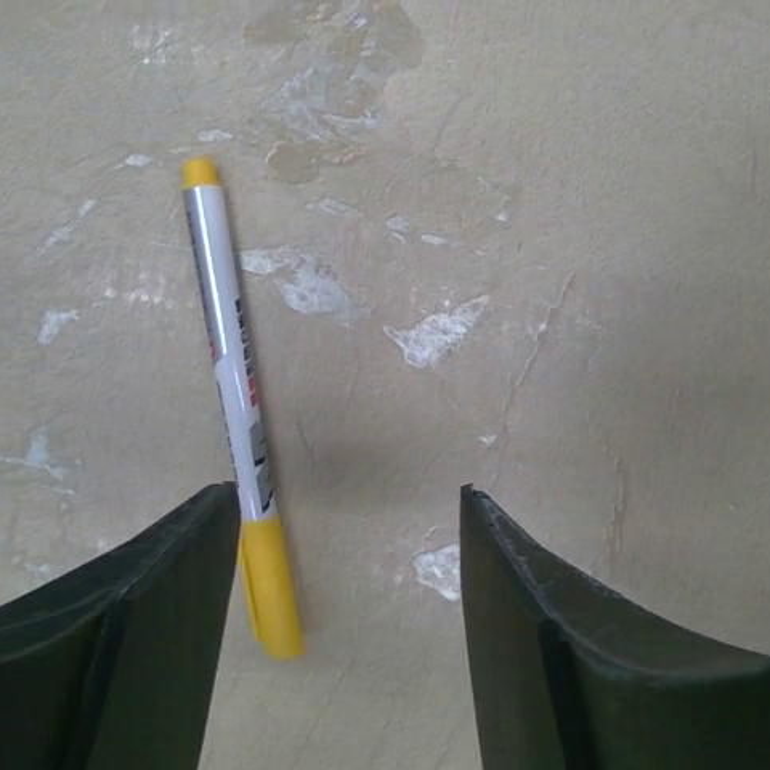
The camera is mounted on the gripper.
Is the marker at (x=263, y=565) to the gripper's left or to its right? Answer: Confirmed: left.
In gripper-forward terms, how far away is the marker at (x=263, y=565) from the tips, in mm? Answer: Looks like 13 millimeters.
